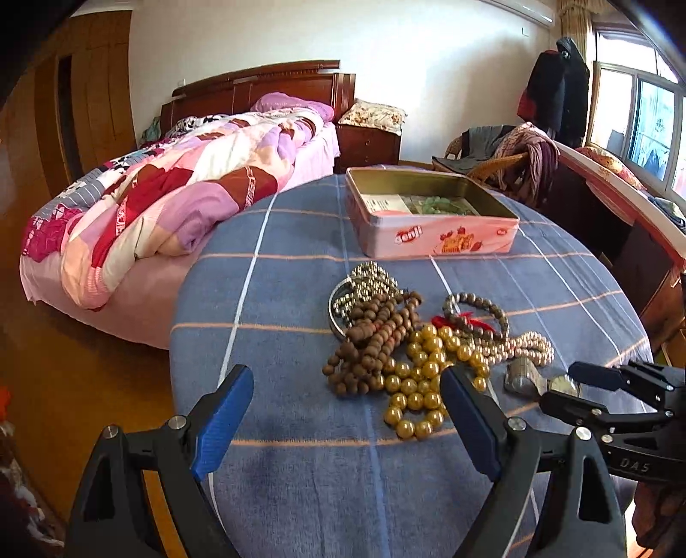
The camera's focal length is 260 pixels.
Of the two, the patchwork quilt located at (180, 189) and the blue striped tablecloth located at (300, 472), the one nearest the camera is the blue striped tablecloth.
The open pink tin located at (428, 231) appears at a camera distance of 25.1 cm.
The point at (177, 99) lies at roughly 170.7 cm from the camera.
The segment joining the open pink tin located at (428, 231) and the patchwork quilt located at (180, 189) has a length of 57.3 cm.
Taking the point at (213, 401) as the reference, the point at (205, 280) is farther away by 13.8 cm.
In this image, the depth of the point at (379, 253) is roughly 25.9 cm.
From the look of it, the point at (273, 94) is 166.8 cm from the camera.
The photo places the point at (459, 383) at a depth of 9.1 cm.
